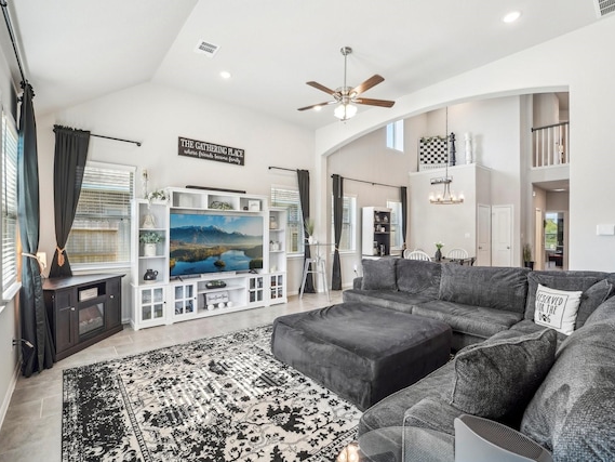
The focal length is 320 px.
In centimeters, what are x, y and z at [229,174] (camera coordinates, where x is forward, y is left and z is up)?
(550, 138, 99)

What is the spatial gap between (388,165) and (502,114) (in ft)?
9.61

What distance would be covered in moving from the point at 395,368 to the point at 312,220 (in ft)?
15.0

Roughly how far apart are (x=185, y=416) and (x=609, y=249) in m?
4.32

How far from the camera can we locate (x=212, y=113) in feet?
17.4

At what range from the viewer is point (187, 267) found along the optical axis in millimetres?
4744

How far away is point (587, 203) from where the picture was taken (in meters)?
3.51

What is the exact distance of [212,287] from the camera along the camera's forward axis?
4.97 meters

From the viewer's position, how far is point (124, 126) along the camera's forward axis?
445cm

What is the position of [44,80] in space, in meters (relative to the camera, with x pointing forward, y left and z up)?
(3.08, 2.63, 1.50)

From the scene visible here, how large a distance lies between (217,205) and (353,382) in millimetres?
3611

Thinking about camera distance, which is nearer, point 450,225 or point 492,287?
point 492,287

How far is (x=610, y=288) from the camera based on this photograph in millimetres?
2770

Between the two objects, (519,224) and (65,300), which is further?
(519,224)

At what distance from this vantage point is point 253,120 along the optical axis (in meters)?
5.80

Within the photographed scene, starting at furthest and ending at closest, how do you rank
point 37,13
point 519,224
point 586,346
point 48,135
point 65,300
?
point 519,224, point 48,135, point 65,300, point 37,13, point 586,346

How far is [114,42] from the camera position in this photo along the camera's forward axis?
2998mm

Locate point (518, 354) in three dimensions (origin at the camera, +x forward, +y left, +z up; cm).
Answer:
(120, -78, -46)

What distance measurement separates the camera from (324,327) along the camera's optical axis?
294cm

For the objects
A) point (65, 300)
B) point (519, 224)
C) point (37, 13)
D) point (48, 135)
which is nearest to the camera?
point (37, 13)

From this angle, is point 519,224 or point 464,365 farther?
point 519,224

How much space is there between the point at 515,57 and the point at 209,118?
4.41m

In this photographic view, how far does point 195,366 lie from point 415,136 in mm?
8290
